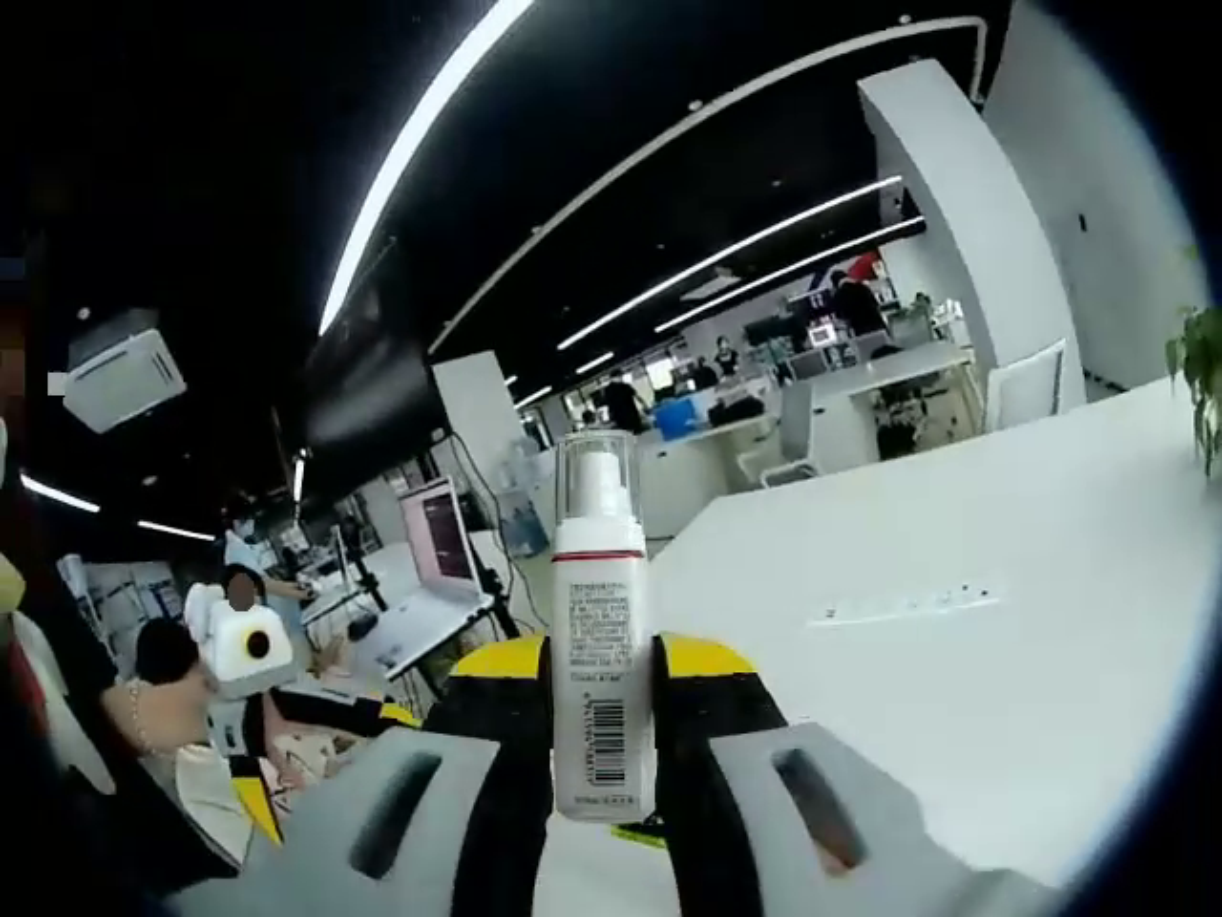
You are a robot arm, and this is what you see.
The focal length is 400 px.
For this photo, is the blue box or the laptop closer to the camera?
laptop

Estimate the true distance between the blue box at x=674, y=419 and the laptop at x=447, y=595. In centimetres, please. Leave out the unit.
238.6

